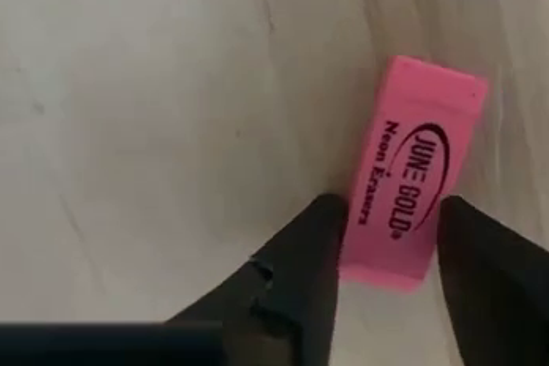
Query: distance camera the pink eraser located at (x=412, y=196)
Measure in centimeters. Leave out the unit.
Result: 8.8
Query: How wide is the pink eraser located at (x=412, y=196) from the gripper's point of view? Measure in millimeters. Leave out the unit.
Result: 17
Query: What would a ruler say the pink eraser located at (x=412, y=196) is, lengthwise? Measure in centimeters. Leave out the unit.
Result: 4.0
